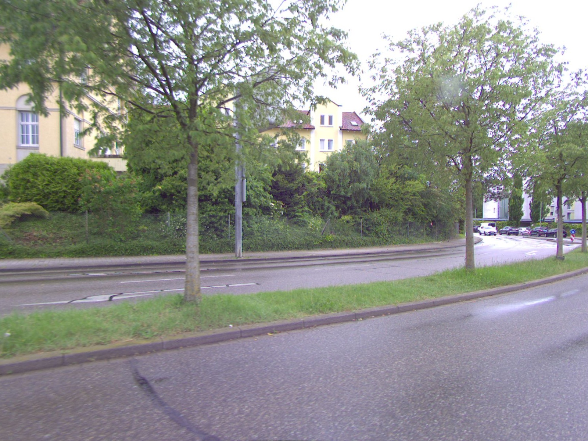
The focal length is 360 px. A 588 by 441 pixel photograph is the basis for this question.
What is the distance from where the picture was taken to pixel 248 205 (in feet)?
57.6

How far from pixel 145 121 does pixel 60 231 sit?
11.5 meters

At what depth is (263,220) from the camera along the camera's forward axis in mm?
18456

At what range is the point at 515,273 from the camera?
983 cm

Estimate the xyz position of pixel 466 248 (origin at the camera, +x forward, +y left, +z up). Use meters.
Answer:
(9.58, -4.51, -0.70)

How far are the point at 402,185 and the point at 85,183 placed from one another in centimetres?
1959

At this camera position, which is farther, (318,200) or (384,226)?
(384,226)

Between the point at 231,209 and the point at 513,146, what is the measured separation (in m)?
11.3

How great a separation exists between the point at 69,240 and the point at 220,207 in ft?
20.1

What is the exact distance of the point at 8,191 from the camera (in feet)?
49.0

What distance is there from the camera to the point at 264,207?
20.6 meters

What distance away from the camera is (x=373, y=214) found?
23932mm

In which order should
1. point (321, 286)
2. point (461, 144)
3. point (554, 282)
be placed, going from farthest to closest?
point (554, 282), point (461, 144), point (321, 286)

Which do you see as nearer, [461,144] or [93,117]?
[93,117]

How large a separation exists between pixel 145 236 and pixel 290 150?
1098cm

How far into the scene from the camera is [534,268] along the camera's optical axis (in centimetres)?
1097

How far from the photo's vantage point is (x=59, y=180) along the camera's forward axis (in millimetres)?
14757

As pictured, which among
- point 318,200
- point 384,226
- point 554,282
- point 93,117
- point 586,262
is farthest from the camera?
point 384,226

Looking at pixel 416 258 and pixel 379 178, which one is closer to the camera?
pixel 416 258

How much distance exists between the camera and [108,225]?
1410cm

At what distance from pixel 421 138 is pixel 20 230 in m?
14.3

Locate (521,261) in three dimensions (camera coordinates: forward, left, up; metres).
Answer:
(12.74, -7.91, -1.36)

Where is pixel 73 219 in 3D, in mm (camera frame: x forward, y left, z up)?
(14837, 9139, 34)
